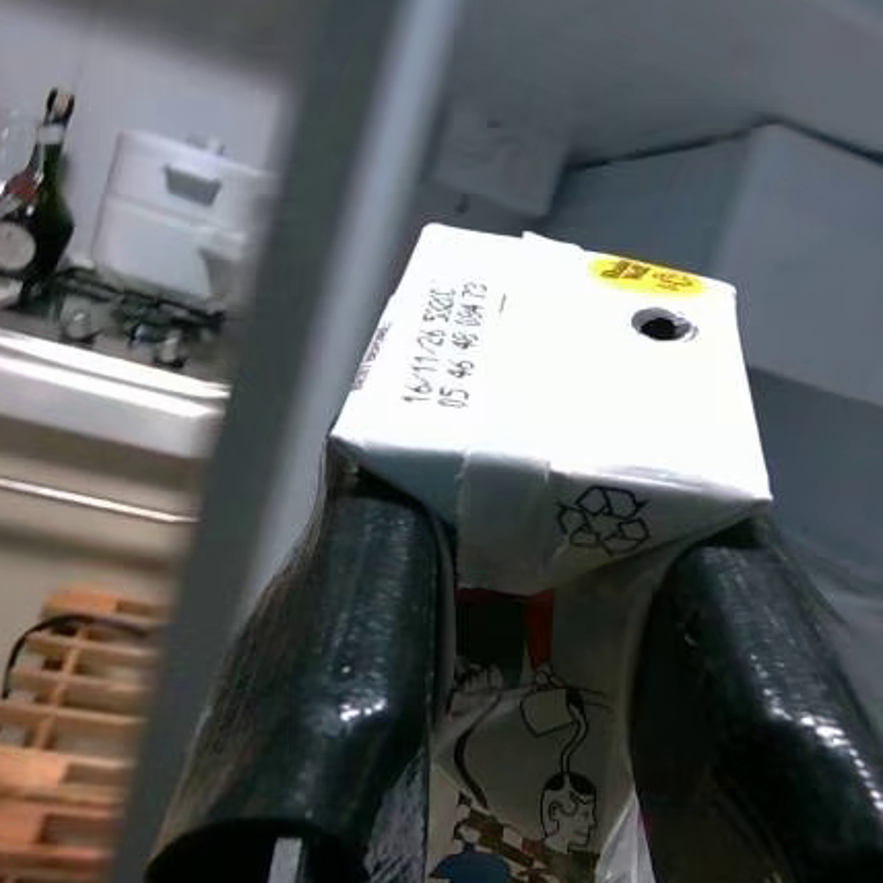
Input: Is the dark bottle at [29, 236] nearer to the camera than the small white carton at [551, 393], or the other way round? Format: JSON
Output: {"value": "small white carton"}
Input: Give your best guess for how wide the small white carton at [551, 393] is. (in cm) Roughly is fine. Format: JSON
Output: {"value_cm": 4}
